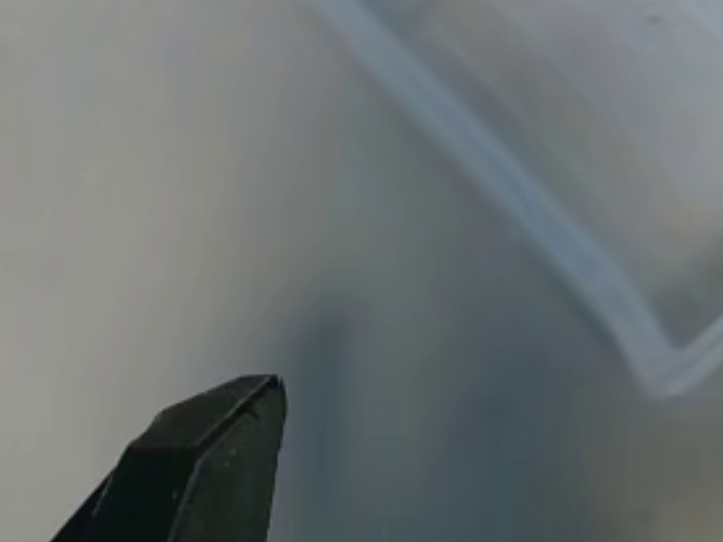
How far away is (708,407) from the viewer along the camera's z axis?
16.7cm

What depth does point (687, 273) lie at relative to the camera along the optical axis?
17.6 centimetres

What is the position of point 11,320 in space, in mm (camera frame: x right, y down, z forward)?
(-67, 10, 209)

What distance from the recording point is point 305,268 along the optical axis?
19.7cm

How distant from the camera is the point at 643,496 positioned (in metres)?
0.164

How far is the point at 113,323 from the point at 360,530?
64 millimetres

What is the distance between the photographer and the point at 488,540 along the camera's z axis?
0.168 meters

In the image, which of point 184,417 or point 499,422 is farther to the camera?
point 499,422

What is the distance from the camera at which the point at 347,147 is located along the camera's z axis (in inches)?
8.10

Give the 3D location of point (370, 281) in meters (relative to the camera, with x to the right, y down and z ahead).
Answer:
(0.002, 0.002, 0.193)

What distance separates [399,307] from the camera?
18.9cm

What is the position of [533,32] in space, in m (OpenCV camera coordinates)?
(0.034, -0.047, 0.205)

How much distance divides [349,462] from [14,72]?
0.118 meters

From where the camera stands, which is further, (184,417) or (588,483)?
(588,483)

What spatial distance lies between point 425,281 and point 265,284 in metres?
0.031

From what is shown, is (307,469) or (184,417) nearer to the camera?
(184,417)

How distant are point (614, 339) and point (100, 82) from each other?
0.122 m

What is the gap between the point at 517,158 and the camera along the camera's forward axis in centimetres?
19.5

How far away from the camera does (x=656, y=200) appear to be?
183 millimetres

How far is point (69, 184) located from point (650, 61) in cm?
11.8

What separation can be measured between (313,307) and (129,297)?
0.037m
